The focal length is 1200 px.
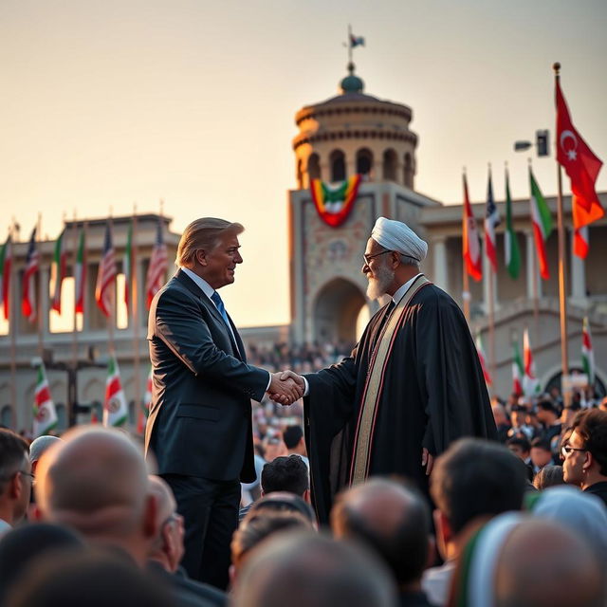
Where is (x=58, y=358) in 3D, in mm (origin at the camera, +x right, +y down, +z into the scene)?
(-11208, 2536, 54750)

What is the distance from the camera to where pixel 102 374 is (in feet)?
169

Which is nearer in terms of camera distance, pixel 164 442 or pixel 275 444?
pixel 164 442

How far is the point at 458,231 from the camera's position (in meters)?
55.4

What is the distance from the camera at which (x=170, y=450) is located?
19.8 ft

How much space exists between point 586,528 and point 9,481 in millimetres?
2402

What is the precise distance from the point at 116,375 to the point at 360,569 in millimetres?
26068

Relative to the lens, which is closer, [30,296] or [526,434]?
[526,434]

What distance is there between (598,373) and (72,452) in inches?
1550

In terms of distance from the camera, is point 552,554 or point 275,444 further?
point 275,444

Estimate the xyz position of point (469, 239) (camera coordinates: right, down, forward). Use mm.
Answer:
(4552, -1751, 32750)

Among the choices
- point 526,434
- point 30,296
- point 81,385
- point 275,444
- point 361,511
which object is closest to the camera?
point 361,511

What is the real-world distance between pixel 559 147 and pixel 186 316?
15.4m

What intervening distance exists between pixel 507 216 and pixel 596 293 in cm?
2134

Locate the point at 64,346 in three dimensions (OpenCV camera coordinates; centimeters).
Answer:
(-1128, 204, 5666)

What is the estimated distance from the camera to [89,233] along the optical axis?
59.9m

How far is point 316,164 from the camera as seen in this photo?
5866cm

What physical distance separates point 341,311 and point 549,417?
138ft

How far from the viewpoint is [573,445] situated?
6133 mm

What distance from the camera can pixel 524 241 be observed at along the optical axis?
57250 millimetres

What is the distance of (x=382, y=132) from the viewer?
5747 centimetres

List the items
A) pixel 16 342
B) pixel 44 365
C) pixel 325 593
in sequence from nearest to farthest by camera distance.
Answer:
pixel 325 593 → pixel 44 365 → pixel 16 342

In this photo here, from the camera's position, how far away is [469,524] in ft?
11.1
